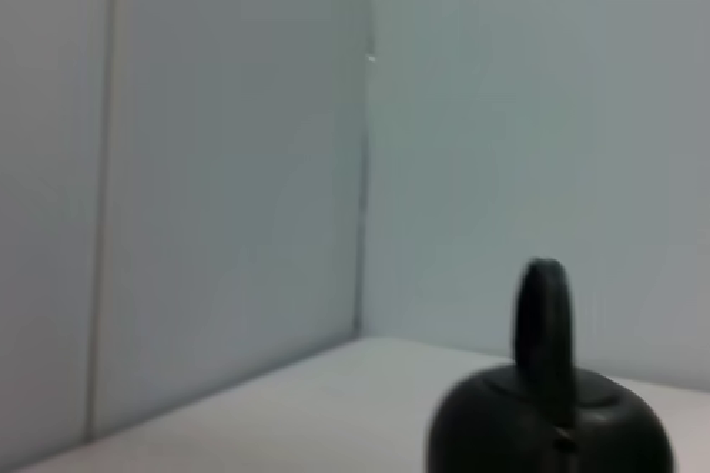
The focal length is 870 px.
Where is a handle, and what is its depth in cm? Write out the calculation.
Pixel: (542, 344)
Endpoints: (540, 259), (547, 419)
Size in pixels = √((547 − 540)² + (419 − 259)²) = 160 px
True size ≈ 8.3 cm
Depth = focal length × true size / size in pixels = 870 × 8.3 / 160 = 45.1 cm
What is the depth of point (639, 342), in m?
0.83
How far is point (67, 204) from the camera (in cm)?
58.8
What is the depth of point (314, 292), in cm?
87.4
